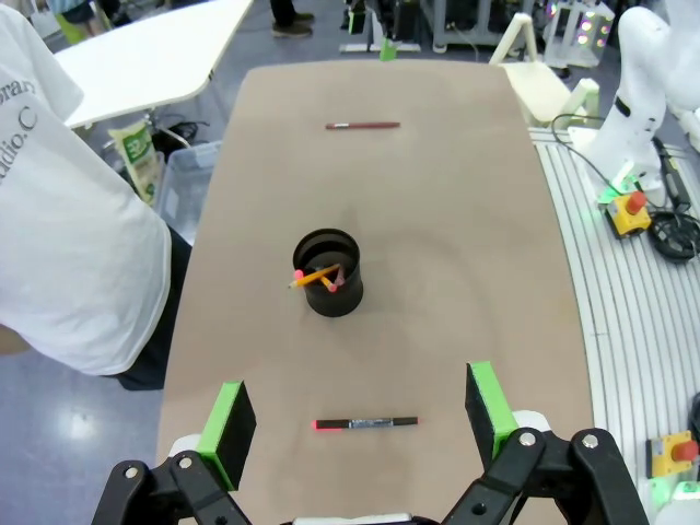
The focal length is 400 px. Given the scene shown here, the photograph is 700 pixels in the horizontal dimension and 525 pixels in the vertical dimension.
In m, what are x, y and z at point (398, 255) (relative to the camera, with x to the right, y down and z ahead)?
(0.068, -0.025, 0.587)

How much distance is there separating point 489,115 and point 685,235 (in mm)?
540

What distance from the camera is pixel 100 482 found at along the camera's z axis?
1275 mm

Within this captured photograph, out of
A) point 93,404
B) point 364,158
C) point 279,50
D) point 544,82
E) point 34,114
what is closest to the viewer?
point 34,114

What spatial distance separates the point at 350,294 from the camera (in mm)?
507

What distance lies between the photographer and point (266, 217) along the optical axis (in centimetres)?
63.6

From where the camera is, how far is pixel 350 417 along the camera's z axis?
487mm

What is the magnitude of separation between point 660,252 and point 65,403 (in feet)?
7.390

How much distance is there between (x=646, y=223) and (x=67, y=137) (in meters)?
1.066

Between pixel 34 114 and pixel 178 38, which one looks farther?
pixel 178 38

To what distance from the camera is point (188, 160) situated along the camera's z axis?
1.867m

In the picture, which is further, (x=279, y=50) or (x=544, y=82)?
(x=279, y=50)

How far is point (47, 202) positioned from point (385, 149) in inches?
22.09

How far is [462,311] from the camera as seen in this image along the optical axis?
0.541 meters

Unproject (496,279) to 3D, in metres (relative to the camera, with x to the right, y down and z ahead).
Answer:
(0.210, 0.011, 0.559)

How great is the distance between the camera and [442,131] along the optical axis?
2.300 feet

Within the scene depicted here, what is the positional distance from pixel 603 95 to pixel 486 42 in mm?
904

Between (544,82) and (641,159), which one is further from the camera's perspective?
(544,82)

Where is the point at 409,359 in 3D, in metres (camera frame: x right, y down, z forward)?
(0.075, 0.116, 0.516)

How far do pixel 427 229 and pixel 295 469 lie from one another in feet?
1.302

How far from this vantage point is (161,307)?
28.07 inches

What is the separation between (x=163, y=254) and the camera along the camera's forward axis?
725mm

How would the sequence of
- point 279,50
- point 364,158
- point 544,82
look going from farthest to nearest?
point 279,50 > point 544,82 > point 364,158
